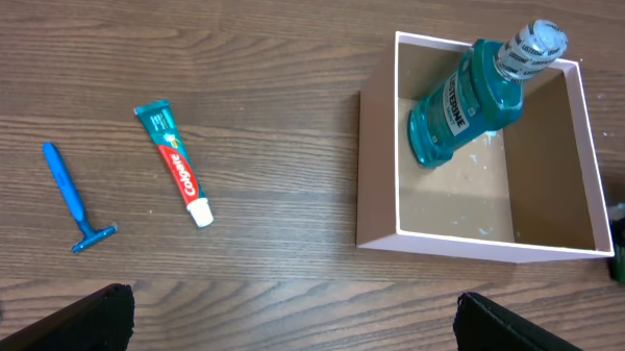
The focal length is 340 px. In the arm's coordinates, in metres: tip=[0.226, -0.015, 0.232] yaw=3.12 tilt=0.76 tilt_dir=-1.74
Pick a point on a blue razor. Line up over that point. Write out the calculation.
Blue razor: pixel (68, 194)
Where the gripper would land: (255, 291)
Offset right in the picture ≈ -0.178 m
Offset up in the picture ≈ 0.083 m
Picture right, in the arm's axes = (cos(yaw), sin(yaw)) = (cos(3.12), sin(3.12)) = (-1.000, 0.022)
Picture up, in the arm's axes = (-sin(yaw), cos(yaw)) = (-0.022, -1.000)
Move = offset right × picture right + offset up × picture up = -0.178 × (-1.000, 0.022) + 0.083 × (-0.022, -1.000) = (0.176, -0.087) m
Goal = tip + move = (0.226, -0.015) + (0.176, -0.087) = (0.402, -0.102) m
Length of the move = √(0.176² + (-0.087)²) = 0.196 m
Lined up before the move (within 0.02 m)? 0.196 ≥ 0.02, so no
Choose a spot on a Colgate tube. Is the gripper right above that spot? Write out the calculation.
Colgate tube: pixel (174, 164)
Where the gripper would land: (255, 291)
Offset right in the picture ≈ -0.085 m
Offset up in the picture ≈ 0.117 m
Picture right, in the arm's axes = (cos(yaw), sin(yaw)) = (cos(3.12), sin(3.12)) = (-1.000, 0.022)
Picture up, in the arm's axes = (-sin(yaw), cos(yaw)) = (-0.022, -1.000)
Move = offset right × picture right + offset up × picture up = -0.085 × (-1.000, 0.022) + 0.117 × (-0.022, -1.000) = (0.082, -0.119) m
Goal = tip + move = (0.226, -0.015) + (0.082, -0.119) = (0.308, -0.134) m
Length of the move = √(0.082² + (-0.119)²) = 0.145 m
Lined up (within 0.02 m)? 0.145 ≥ 0.02, so no
